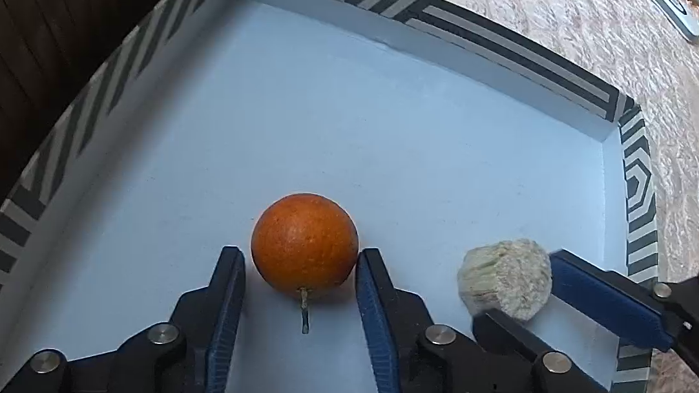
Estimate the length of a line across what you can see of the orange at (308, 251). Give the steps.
True size ~ 3.1 cm
Edge pixels: (272, 203), (337, 288)
Size in the image = sqrt((337 - 272)**2 + (288 - 203)**2) = 107 px
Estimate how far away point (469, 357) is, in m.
0.07
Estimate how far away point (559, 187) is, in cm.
15.7
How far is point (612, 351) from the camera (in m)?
0.11
